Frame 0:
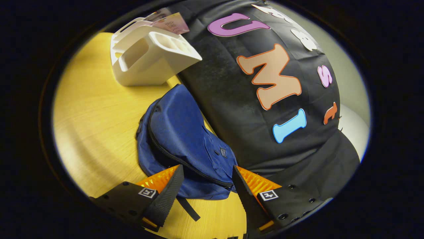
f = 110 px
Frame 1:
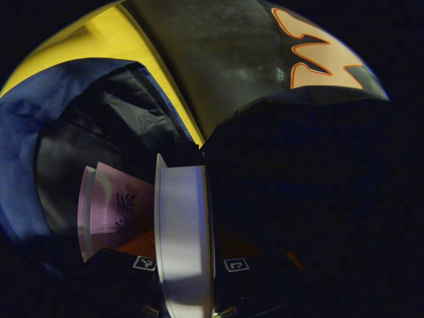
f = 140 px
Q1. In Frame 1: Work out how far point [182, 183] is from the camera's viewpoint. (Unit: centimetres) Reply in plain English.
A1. Maybe 8.9 centimeters.

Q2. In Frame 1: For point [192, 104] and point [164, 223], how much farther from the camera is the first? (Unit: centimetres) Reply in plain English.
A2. Roughly 32.3 centimeters farther from the camera.

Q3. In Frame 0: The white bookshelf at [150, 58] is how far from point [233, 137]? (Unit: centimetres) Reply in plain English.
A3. Looks like 58.1 centimeters.

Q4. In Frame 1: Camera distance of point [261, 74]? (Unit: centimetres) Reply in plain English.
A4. Estimated at 26.9 centimeters.

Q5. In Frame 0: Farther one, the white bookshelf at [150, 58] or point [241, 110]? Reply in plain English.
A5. Point [241, 110] is deeper.

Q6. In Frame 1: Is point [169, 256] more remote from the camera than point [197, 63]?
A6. no

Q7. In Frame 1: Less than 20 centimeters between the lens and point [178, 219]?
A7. yes

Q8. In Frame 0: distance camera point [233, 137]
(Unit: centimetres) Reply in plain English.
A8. 61.3 centimeters from the camera.

